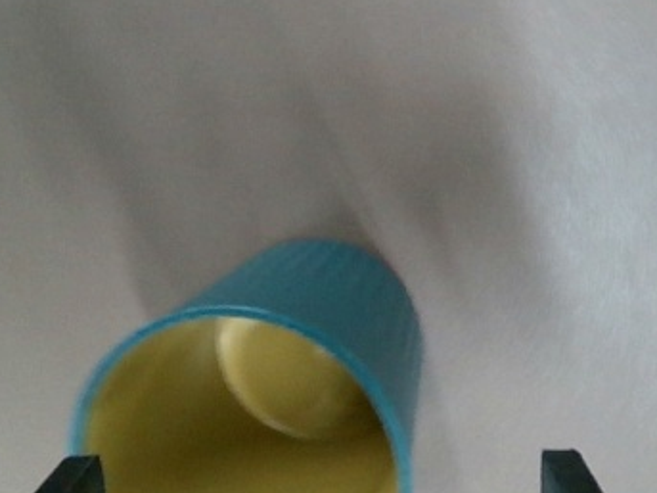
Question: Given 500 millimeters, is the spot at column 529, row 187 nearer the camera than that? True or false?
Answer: True

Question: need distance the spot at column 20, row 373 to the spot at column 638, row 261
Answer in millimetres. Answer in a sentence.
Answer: Measured in 3D, the distance from the spot at column 20, row 373 to the spot at column 638, row 261 is 222 millimeters.

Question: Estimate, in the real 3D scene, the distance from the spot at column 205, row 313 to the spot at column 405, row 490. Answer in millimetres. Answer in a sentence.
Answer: The vector from the spot at column 205, row 313 to the spot at column 405, row 490 has a length of 59 millimeters.

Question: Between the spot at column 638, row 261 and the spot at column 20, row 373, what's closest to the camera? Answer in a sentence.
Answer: The spot at column 638, row 261 and the spot at column 20, row 373 differ in depth, and the closer of them is the spot at column 638, row 261.

